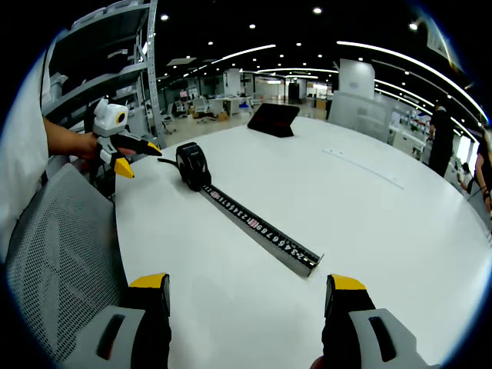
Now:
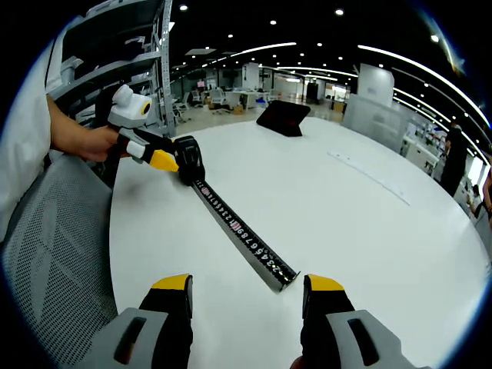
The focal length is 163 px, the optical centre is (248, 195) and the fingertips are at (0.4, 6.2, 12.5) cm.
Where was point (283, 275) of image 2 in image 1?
[308, 260]
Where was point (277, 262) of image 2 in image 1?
[300, 250]
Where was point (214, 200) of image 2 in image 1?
[226, 202]
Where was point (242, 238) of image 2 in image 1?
[262, 234]
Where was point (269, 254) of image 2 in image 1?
[291, 244]
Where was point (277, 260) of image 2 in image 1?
[300, 249]
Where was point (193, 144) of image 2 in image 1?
[197, 150]
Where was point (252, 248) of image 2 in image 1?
[274, 241]
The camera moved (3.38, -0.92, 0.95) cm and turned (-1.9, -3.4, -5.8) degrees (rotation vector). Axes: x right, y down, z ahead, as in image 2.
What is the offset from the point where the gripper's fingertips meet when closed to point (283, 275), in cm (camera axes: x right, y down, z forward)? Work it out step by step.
In image 1: (308, 260)
Lens distortion: too large to triangulate
Estimated depth ≈ 15.9 cm
Right of the camera ≈ 3.7 cm
Down from the camera ≈ 8.7 cm
From the fingertips = (right, down, depth) − fingertips = (3.7, 8.7, 15.9) − (0.4, 6.2, 12.5) = (3.3, 2.5, 3.4) cm
If I closed now, would that point be between the fingertips? no
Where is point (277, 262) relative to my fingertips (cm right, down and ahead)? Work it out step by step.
In image 1: (300, 250)
Lens distortion: small
With the camera's turn undone = (300, 250) rotated by (1.9, 3.4, 5.8) degrees = (305, 251)
Parallax in x = 305 − 277 = 28 px
Pixels from centre = 305 − 248 = 57 px
Depth = (focal length × move right − pixels from centre × move ahead) / parallax = (163 × 3.38 − 57 × 0.95) / 28 = (550.94 − 54.15) / 28 = 496.79 / 28 = 17.7 cm
Right of the camera ≈ 3.3 cm
Down from the camera ≈ 7.9 cm
From the fingertips = (right, down, depth) − fingertips = (3.3, 7.9, 17.7) − (0.4, 6.2, 12.5) = (2.9, 1.7, 5.2) cm
If I closed now, would that point be between the fingertips? no
